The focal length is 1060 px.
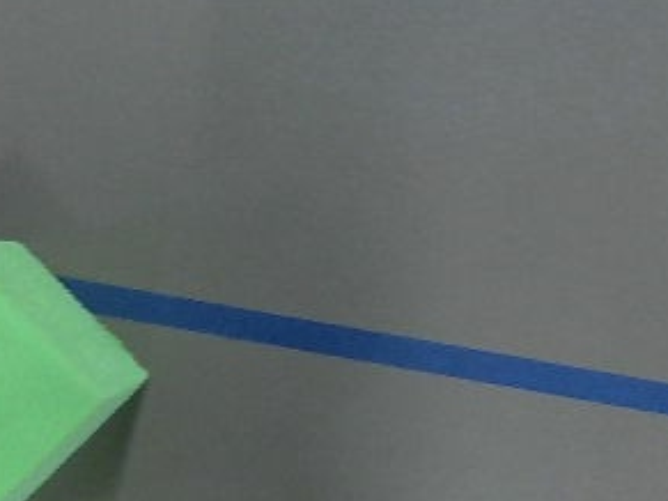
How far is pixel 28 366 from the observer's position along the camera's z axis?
295 millimetres

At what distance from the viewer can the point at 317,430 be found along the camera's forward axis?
34.9 centimetres

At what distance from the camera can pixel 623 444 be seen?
34.2 cm

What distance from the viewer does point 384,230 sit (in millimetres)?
348

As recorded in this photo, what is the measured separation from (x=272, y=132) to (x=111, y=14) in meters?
0.07

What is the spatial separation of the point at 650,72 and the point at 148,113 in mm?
167

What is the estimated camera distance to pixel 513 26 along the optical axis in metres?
0.34

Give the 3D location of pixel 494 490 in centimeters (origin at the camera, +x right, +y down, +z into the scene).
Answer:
(5.2, 7.7, 34.5)

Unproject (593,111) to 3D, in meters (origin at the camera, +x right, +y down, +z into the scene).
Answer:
(0.086, -0.046, 0.342)

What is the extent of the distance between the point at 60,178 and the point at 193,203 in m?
0.04

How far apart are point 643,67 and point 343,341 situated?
13.4cm

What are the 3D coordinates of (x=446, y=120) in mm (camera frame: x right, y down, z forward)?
(37, -43, 346)

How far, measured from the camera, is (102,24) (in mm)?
354

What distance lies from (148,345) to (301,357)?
0.162 feet

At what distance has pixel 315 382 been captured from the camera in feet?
1.15

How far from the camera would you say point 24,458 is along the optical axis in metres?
0.29

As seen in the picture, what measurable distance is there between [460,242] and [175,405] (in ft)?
0.34

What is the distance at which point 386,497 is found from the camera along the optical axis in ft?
1.14
